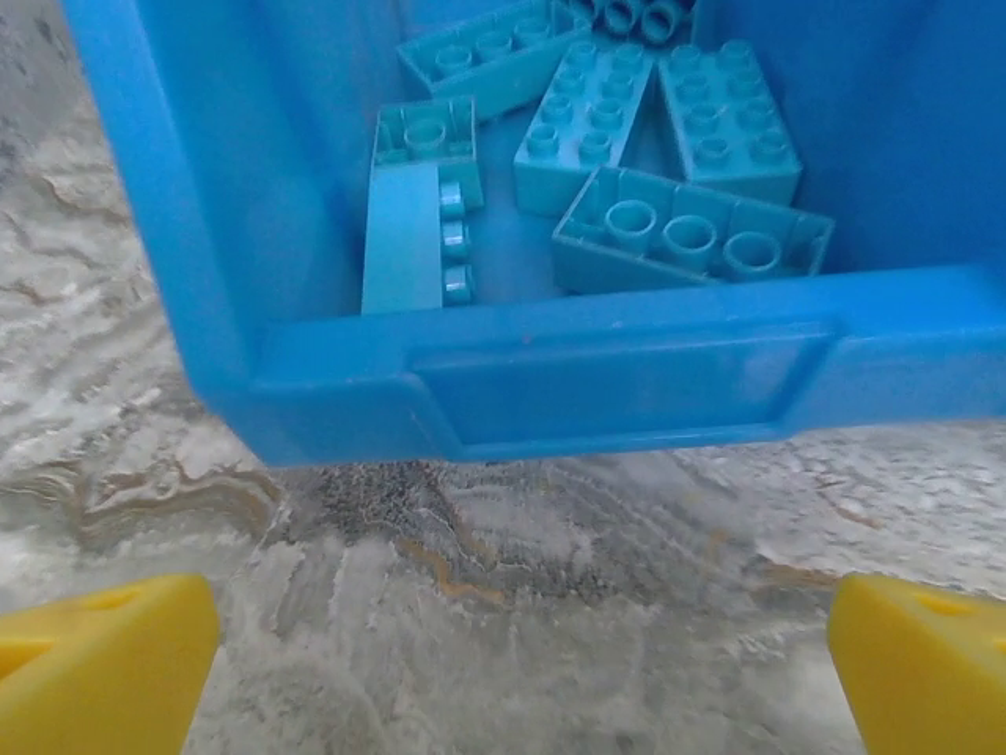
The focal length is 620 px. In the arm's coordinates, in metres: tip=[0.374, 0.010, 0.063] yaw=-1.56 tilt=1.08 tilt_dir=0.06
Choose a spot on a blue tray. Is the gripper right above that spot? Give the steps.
Blue tray: pixel (239, 106)
Spot straight below the gripper: (538, 670)
Gap right in the picture ≈ -0.047 m
Gap up in the picture ≈ 0.079 m
Picture right, in the arm's axes = (cos(yaw), sin(yaw)) = (cos(-1.56), sin(-1.56)) = (0.011, -1.000)
Picture up, in the arm's axes = (-sin(yaw), cos(yaw)) = (1.000, 0.011)
Move = gap right · picture right + gap up · picture up = -0.047 · (0.011, -1.000) + 0.079 · (1.000, 0.011) = (0.078, 0.048) m
New position = tip + move = (0.374, 0.010) + (0.078, 0.048) = (0.452, 0.058) m
Distance to move = √(0.078² + 0.048²) = 0.092 m
Lined up (within 0.02 m)? 0.092 ≥ 0.02, so no
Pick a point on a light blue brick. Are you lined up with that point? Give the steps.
Light blue brick: pixel (585, 126)
Spot straight below the gripper: (538, 670)
Gap right in the picture ≈ 0.020 m
Gap up in the picture ≈ 0.150 m
Picture right, in the arm's axes = (cos(yaw), sin(yaw)) = (cos(-1.56), sin(-1.56)) = (0.011, -1.000)
Picture up, in the arm's axes = (-sin(yaw), cos(yaw)) = (1.000, 0.011)
Move = gap right · picture right + gap up · picture up = 0.020 · (0.011, -1.000) + 0.150 · (1.000, 0.011) = (0.150, -0.018) m
New position = tip + move = (0.374, 0.010) + (0.150, -0.018) = (0.524, -0.008) m
Distance to move = √(0.150² + (-0.018)²) = 0.151 m
Lined up (within 0.02 m)? 0.151 ≥ 0.02, so no
